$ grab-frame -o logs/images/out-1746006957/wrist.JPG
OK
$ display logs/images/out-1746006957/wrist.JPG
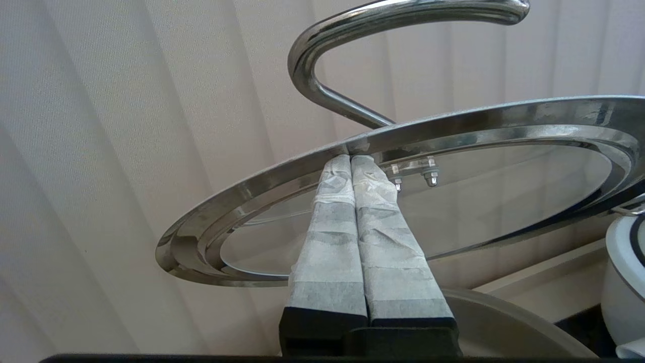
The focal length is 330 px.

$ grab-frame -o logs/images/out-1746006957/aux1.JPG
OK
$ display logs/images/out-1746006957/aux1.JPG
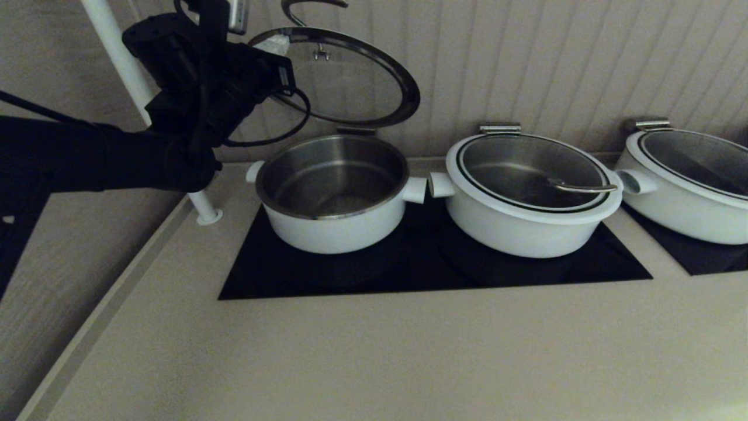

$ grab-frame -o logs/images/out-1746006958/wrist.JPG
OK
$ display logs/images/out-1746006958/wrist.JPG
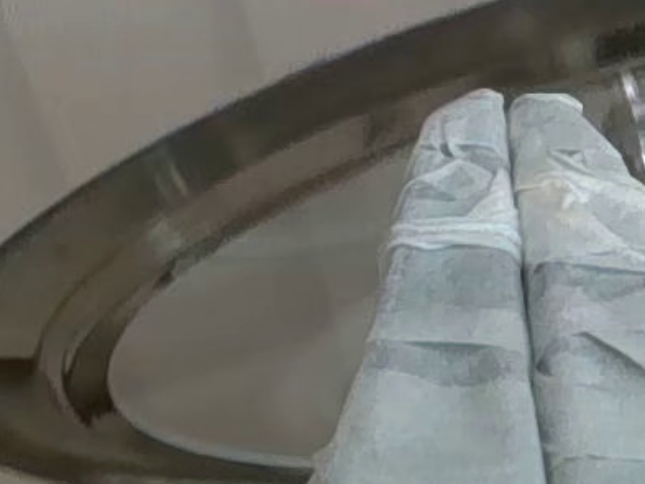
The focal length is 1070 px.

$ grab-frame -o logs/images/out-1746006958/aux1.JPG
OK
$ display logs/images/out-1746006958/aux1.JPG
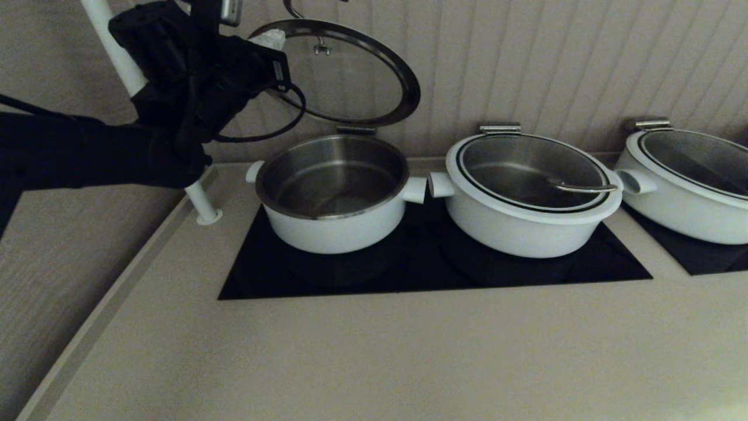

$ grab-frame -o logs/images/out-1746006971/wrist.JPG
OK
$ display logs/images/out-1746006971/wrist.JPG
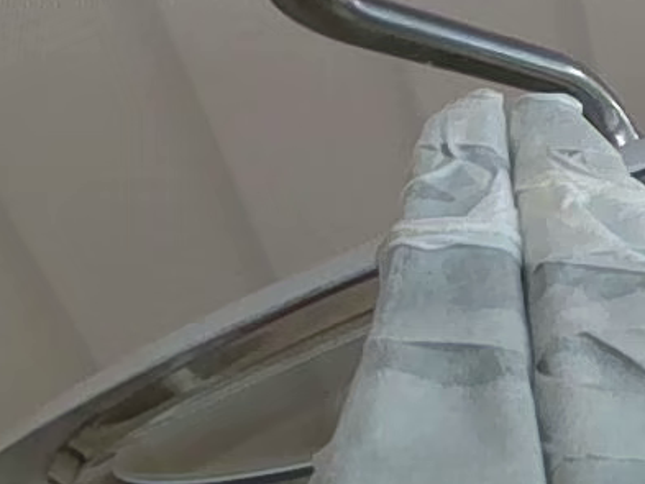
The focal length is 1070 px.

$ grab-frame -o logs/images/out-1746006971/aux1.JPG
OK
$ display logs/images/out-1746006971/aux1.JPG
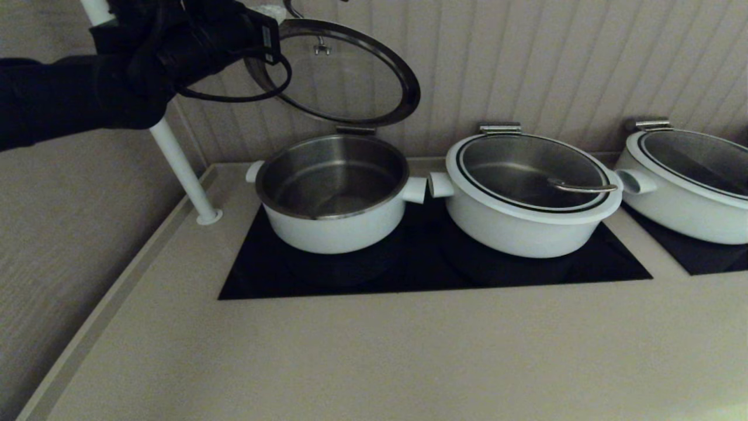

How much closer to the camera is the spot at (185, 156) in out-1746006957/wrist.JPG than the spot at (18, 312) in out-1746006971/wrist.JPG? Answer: 54 mm
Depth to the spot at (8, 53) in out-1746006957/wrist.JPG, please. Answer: 247 mm
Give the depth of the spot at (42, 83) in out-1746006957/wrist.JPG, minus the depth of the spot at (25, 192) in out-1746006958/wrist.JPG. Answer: -86 mm
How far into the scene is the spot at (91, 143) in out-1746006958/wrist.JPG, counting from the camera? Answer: 343 mm
